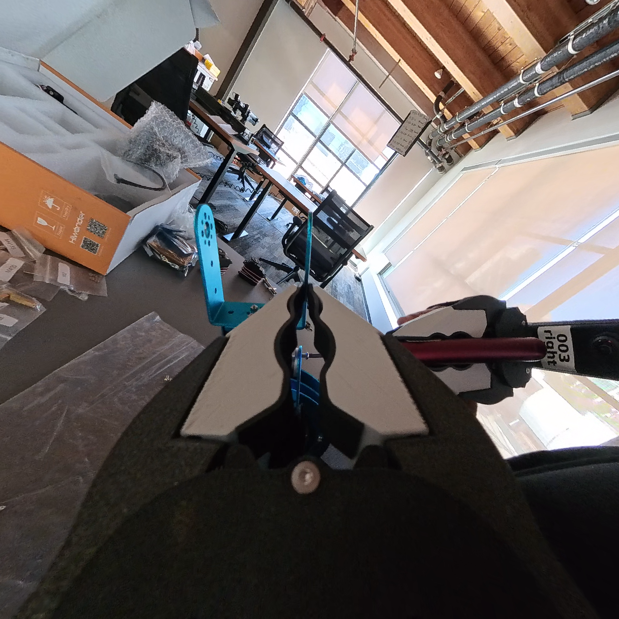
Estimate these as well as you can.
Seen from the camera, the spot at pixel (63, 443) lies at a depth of 19 centimeters.
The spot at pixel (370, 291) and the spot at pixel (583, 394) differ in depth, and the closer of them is the spot at pixel (583, 394).
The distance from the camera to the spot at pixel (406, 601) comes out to 4 centimeters.
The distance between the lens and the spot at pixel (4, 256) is 25 centimeters.
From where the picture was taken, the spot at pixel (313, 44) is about 487 centimeters away.
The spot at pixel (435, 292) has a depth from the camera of 292 centimeters.
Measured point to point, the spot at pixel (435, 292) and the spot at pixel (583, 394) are 160 centimeters apart.
